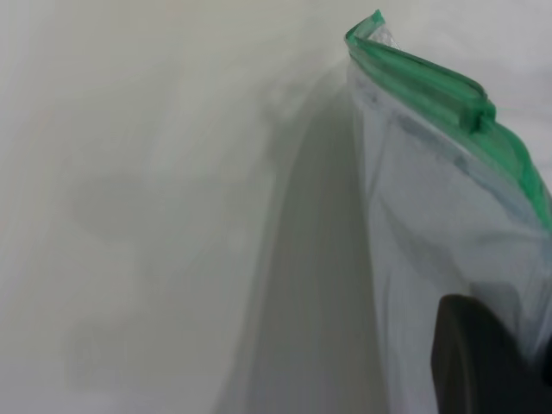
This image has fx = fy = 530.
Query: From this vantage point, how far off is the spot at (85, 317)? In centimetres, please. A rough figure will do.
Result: 24
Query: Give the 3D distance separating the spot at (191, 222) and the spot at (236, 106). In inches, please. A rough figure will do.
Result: 3
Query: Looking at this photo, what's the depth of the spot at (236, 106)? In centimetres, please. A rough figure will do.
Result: 32
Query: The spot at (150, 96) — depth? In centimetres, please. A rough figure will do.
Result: 32
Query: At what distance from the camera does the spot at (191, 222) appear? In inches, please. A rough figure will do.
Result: 11
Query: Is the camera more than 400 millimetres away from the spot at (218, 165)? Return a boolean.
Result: false
